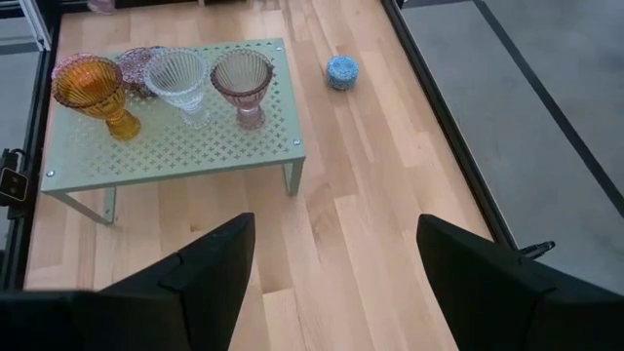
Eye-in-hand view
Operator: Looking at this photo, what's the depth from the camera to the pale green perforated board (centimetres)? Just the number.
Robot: 38.8
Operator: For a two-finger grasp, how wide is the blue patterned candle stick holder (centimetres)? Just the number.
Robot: 5.9
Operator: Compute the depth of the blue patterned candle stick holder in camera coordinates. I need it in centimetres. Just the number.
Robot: 60.5
